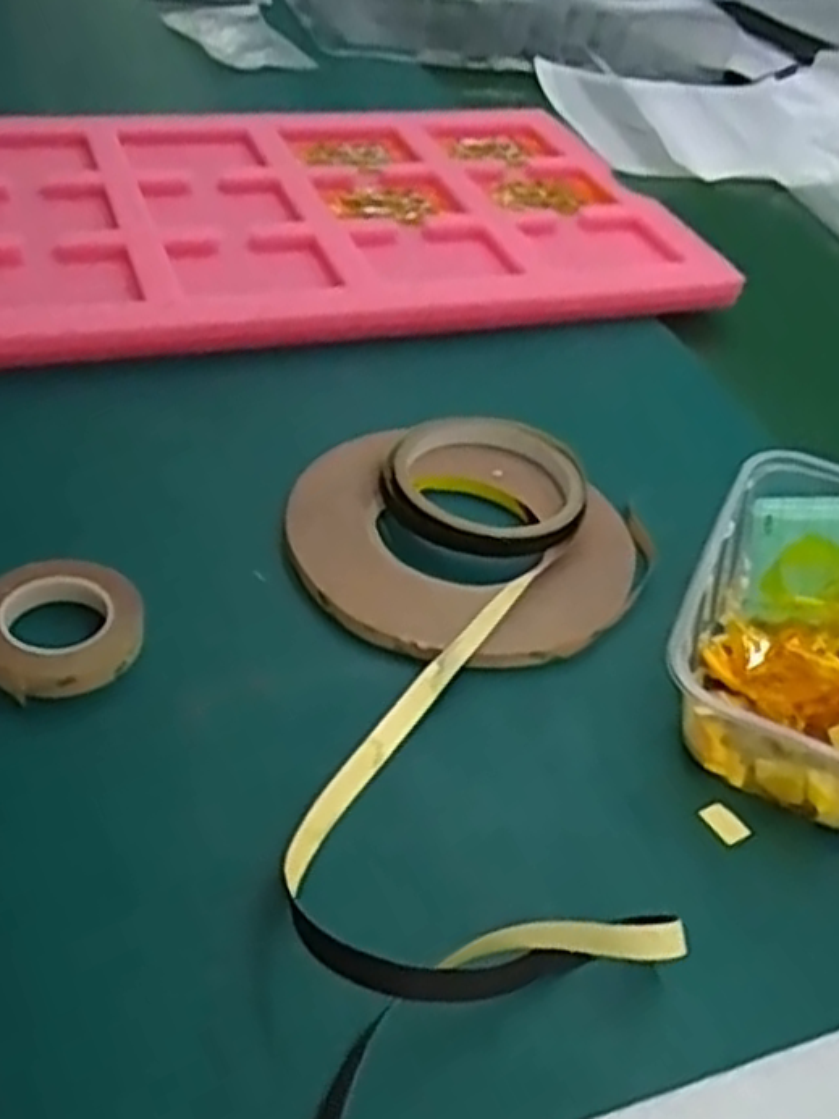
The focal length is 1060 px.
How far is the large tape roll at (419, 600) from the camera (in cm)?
47.4
